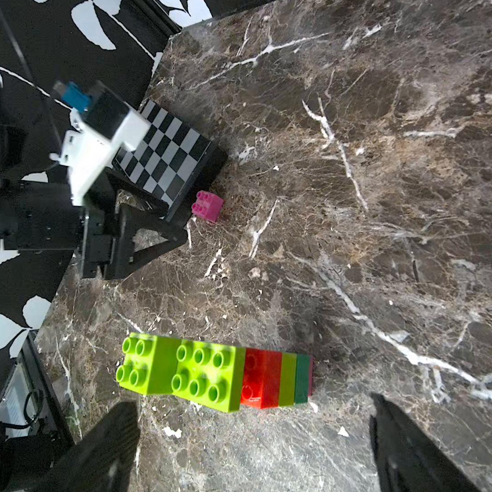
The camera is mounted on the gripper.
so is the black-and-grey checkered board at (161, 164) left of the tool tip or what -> yep
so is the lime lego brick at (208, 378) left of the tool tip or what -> yep
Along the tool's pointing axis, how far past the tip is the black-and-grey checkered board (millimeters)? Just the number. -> 418
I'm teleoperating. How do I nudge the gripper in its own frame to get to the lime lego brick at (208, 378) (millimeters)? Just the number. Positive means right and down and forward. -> (-26, 56, 60)
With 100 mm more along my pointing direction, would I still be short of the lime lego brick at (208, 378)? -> nope
